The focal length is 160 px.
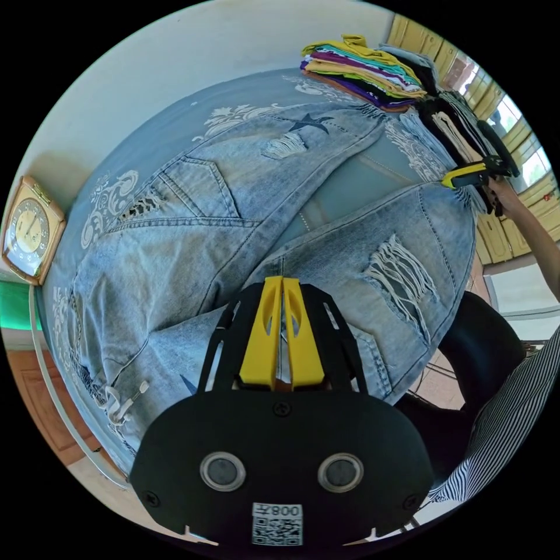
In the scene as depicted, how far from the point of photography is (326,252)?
0.799ft

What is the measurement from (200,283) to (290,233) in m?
0.162

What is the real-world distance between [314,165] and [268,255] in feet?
0.704

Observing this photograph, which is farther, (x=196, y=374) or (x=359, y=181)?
(x=359, y=181)

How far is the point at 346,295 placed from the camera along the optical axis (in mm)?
237

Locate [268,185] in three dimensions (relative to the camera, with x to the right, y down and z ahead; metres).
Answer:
(-0.025, -0.182, 0.268)

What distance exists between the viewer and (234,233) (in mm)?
255

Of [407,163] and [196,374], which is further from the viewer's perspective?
[407,163]

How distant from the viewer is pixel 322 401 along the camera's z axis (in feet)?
0.160

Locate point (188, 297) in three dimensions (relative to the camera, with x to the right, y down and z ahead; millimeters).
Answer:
(-139, 19, 222)

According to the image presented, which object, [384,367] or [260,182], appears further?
[260,182]

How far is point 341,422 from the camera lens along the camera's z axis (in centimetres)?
4.2

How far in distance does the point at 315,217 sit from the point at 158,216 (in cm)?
30.5

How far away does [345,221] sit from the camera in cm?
24.9

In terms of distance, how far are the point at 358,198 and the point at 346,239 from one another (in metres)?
0.102

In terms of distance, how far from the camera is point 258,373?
63 mm

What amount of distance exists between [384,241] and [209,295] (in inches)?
11.79

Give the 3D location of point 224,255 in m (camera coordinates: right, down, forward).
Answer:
(-0.090, -0.046, 0.248)

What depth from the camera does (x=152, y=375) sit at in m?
0.202

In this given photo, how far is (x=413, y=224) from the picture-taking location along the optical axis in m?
0.253

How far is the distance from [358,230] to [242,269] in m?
0.200
